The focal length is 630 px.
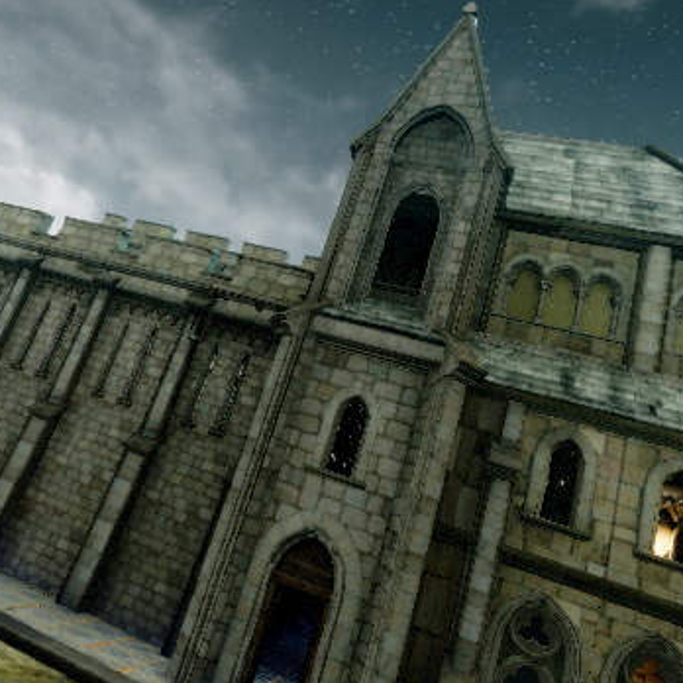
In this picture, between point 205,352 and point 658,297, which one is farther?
point 205,352

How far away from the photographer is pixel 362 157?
17543mm

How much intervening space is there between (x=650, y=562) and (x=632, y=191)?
37.4 feet

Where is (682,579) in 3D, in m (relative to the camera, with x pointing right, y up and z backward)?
(6.96, -4.83, -14.53)

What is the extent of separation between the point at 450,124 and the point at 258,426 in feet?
33.6

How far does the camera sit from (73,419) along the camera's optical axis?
18.8m

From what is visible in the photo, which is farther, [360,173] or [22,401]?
[22,401]

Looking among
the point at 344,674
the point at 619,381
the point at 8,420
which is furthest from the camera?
the point at 8,420

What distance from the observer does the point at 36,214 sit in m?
21.2

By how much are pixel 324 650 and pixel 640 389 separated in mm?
9589

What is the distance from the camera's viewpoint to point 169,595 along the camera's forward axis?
1668 cm

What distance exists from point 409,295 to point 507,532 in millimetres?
6090

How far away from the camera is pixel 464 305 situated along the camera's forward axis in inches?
628

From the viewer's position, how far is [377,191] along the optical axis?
17.3 meters

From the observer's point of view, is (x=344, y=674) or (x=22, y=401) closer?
(x=344, y=674)

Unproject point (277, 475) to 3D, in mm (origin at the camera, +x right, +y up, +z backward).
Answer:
(-1588, -3137, -15317)

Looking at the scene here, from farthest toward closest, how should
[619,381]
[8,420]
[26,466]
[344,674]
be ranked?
[8,420] > [26,466] > [619,381] > [344,674]

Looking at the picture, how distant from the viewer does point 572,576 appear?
14.6 meters

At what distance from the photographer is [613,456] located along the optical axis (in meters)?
15.4

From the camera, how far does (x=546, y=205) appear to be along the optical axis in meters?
19.3

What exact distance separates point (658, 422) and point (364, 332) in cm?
684

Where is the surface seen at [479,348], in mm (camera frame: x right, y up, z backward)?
(3572, -88, -17235)

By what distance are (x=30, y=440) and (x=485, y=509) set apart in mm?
12829
